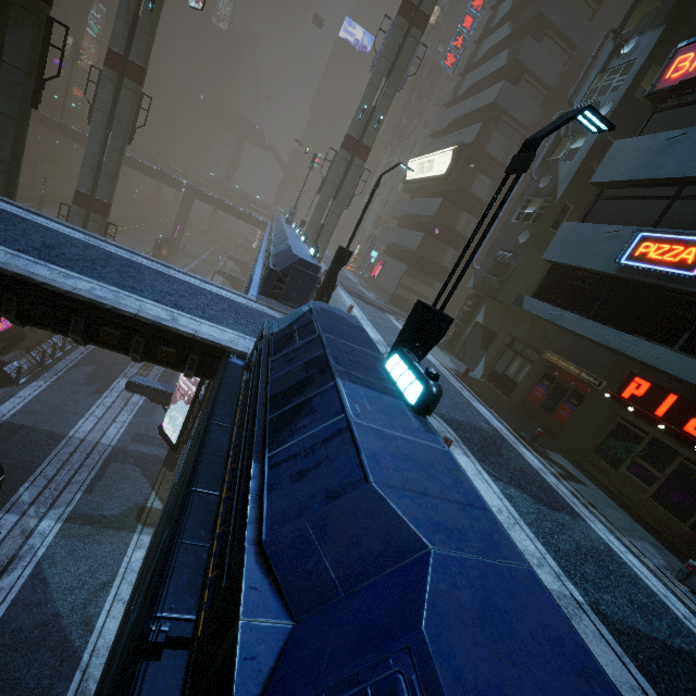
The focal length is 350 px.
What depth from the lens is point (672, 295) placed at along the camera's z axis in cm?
934

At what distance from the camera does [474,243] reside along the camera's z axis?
30.2 metres

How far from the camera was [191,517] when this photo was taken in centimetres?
411

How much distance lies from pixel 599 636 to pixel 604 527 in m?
4.60

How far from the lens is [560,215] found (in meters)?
16.4

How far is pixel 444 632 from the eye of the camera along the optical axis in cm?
171

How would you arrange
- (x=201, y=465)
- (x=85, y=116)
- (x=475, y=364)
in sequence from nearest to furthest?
(x=201, y=465)
(x=475, y=364)
(x=85, y=116)

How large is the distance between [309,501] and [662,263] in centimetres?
1159

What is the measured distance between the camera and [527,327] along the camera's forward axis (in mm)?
16859

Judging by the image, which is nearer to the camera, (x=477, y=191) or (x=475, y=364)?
(x=475, y=364)

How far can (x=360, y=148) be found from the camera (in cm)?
2647

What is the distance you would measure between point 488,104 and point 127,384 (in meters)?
31.6

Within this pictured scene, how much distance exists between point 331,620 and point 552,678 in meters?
1.18

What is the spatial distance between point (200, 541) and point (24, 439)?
776 inches

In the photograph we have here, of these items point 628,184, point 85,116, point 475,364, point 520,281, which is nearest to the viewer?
point 628,184

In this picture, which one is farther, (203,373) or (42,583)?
(42,583)

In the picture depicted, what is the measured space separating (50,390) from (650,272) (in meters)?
28.8

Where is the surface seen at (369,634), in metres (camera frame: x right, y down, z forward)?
(0.11, 1.49, 1.81)

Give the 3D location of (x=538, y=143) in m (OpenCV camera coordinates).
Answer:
(3.00, -3.22, 5.47)

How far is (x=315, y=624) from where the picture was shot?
6.91ft

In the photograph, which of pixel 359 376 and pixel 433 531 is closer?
pixel 433 531

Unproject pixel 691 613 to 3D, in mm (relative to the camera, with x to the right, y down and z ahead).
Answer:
(6932, 5372, 7031)

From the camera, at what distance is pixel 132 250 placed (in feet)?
37.2
